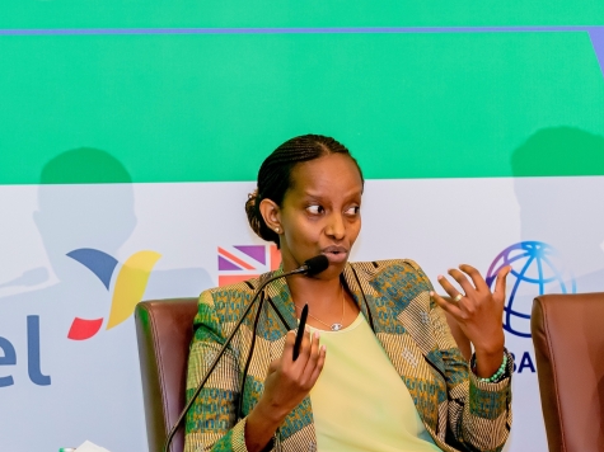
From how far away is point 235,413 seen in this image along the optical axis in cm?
635

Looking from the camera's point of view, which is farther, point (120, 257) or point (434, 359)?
point (120, 257)

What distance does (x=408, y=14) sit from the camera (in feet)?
26.3

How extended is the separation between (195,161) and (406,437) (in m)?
1.65

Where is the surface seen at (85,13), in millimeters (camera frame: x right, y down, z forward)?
(-592, -583, 7756)

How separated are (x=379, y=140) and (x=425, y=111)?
16 cm

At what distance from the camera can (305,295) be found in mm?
6640

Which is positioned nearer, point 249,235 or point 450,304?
point 450,304

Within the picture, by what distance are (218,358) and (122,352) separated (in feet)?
5.04

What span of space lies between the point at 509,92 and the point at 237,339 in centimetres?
193

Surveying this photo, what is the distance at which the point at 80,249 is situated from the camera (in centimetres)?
774

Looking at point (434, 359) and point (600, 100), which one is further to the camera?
point (600, 100)

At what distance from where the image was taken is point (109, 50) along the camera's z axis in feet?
25.5

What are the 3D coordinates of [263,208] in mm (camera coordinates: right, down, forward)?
(-91, -41, 6766)

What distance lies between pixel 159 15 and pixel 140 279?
2.40ft

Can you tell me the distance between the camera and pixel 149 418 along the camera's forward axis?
6.96 m

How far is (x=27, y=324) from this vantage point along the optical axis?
773 cm

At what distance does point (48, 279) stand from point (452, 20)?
1.38 meters

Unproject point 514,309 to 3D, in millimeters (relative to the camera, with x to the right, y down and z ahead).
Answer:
(615, 241, 8186)

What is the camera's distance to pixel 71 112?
7.72 m

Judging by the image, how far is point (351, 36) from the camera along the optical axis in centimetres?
796
